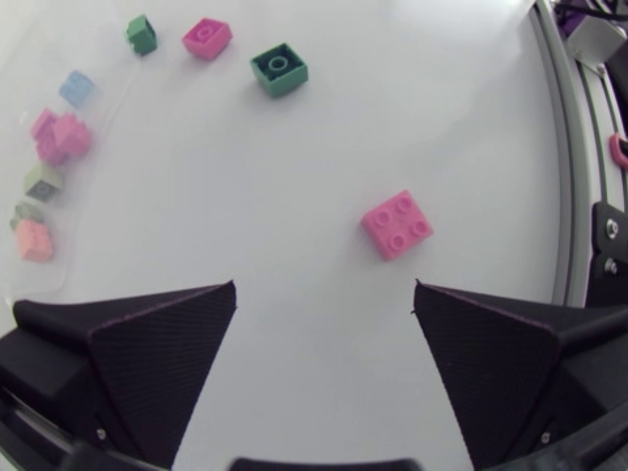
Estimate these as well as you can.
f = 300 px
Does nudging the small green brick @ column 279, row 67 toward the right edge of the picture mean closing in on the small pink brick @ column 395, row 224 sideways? yes
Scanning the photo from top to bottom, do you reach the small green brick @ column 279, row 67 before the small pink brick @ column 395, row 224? yes
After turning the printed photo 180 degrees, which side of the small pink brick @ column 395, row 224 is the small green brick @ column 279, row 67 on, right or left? right
